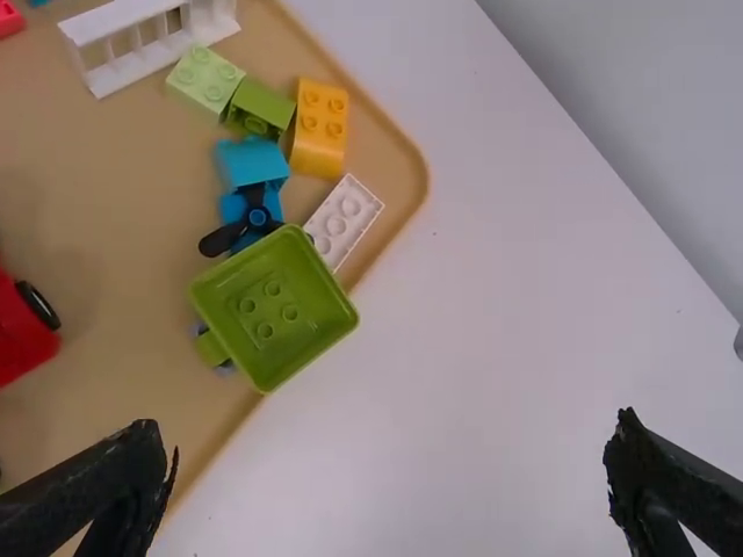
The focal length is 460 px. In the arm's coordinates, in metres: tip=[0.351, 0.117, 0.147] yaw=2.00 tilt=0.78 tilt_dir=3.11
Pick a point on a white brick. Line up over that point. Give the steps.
White brick: pixel (345, 222)
Going straight down, the gripper lands at: (258, 410)
Error right in the picture ≈ 0.046 m
Error up in the picture ≈ 0.113 m
Picture right, in the arm's axes = (cos(yaw), sin(yaw)) = (cos(2.00), sin(2.00)) = (-0.416, 0.909)
Picture up, in the arm's axes = (-sin(yaw), cos(yaw)) = (-0.909, -0.416)
Move = error right × picture right + error up × picture up = 0.046 × (-0.416, 0.909) + 0.113 × (-0.909, -0.416) = (-0.122, -0.005) m
New position = tip + move = (0.351, 0.117) + (-0.122, -0.005) = (0.229, 0.112) m
Length of the move = √((-0.122)² + (-0.005)²) = 0.122 m
Lined up before moving (within 0.02 m)? 0.122 ≥ 0.02, so no
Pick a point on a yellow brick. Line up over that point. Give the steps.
Yellow brick: pixel (319, 127)
Going straight down, the gripper lands at: (258, 410)
Error right in the picture ≈ 0.025 m
Error up in the picture ≈ 0.167 m
Picture right, in the arm's axes = (cos(yaw), sin(yaw)) = (cos(2.00), sin(2.00)) = (-0.416, 0.909)
Picture up, in the arm's axes = (-sin(yaw), cos(yaw)) = (-0.909, -0.416)
Move = error right × picture right + error up × picture up = 0.025 × (-0.416, 0.909) + 0.167 × (-0.909, -0.416) = (-0.162, -0.047) m
New position = tip + move = (0.351, 0.117) + (-0.162, -0.047) = (0.189, 0.070) m
Length of the move = √((-0.162)² + (-0.047)²) = 0.169 m
Lined up before moving (within 0.02 m)? 0.169 ≥ 0.02, so no
